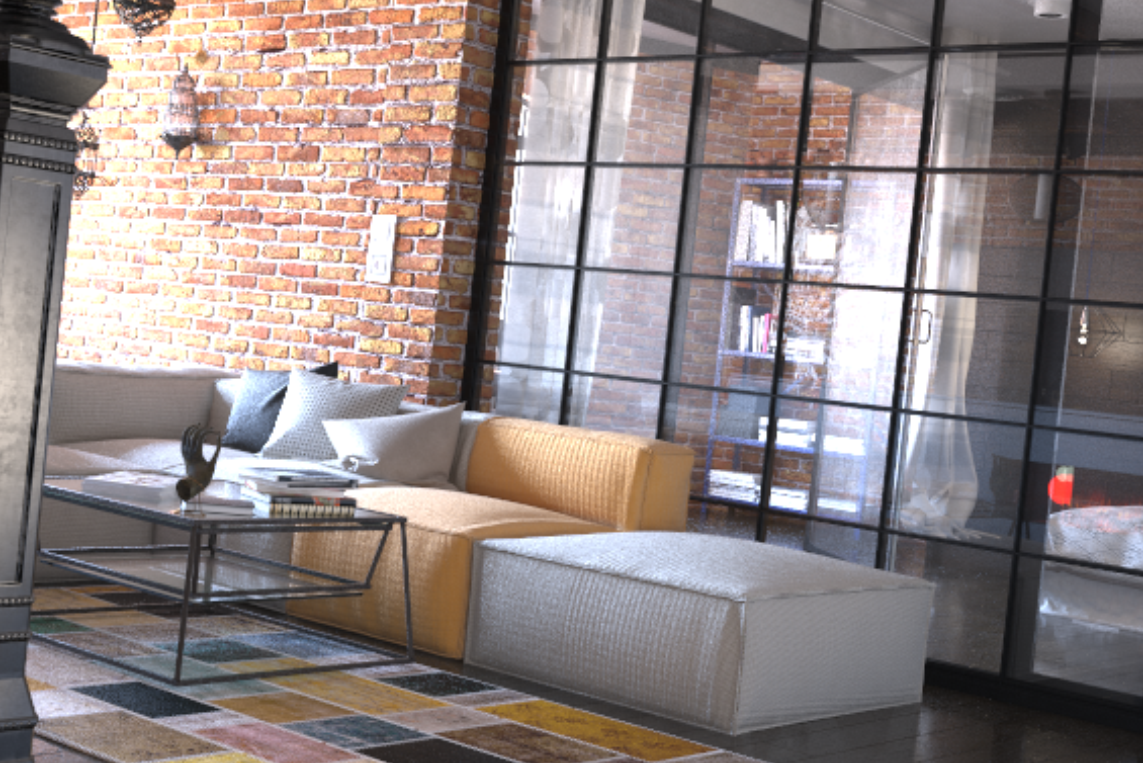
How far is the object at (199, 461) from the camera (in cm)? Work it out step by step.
Edges: (203, 425), (194, 507)
True span ~ 20.2 cm
Span in pixels = sqrt((203 - 194)**2 + (507 - 425)**2) = 82 px
Focal length ~ 1790 px
Distance = focal length * true span / span in pixels = 1790 * 20.2 / 82 = 441.0 cm
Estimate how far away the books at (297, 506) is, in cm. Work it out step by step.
Edges: (252, 506), (356, 509)
True span ~ 27.5 cm
Span in pixels = sqrt((356 - 252)**2 + (509 - 506)**2) = 104 px
Distance = focal length * true span / span in pixels = 1790 * 27.5 / 104 = 473.3 cm
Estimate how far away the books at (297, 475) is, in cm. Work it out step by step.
Edges: (239, 471), (355, 478)
True span ~ 30.8 cm
Span in pixels = sqrt((355 - 239)**2 + (478 - 471)**2) = 116 px
Distance = focal length * true span / span in pixels = 1790 * 30.8 / 116 = 475.3 cm
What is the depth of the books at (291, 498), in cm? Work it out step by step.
Edges: (242, 497), (354, 499)
True span ~ 29.5 cm
Span in pixels = sqrt((354 - 242)**2 + (499 - 497)**2) = 112 px
Distance = focal length * true span / span in pixels = 1790 * 29.5 / 112 = 471.5 cm
